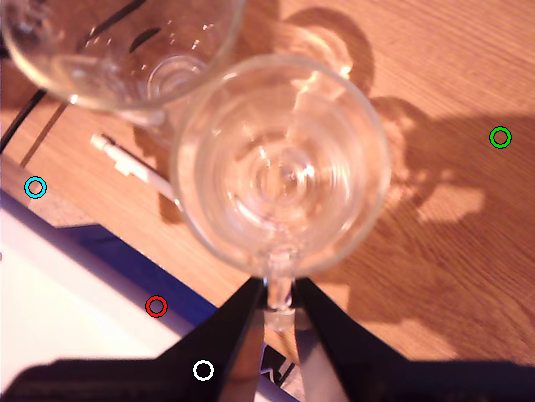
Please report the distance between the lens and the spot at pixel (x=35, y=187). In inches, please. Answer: 9.9 inches
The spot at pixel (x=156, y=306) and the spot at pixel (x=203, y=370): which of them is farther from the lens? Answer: The spot at pixel (x=156, y=306)
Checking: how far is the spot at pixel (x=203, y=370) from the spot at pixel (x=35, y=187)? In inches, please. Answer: 9.6 inches
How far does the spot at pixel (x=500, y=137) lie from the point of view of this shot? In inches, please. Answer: 8.0 inches
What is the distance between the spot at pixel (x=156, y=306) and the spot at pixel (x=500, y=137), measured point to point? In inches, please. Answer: 8.9 inches
